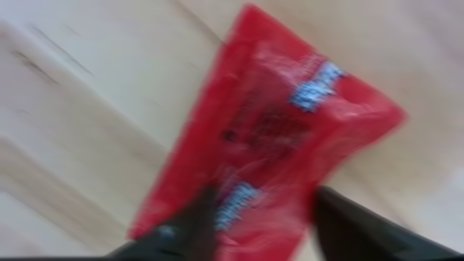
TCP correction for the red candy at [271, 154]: left: 0 inches; up: 1 inch
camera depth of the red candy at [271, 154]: 3 inches
